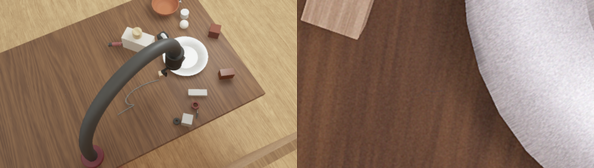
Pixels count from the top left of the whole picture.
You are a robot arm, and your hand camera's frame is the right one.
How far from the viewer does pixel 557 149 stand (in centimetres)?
22.3

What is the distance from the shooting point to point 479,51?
209 millimetres

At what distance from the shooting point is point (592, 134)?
0.738 feet

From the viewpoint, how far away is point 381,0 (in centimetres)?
22.0

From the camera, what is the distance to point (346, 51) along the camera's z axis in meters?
0.226

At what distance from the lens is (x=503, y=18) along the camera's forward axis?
0.208 meters

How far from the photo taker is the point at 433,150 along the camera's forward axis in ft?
0.786
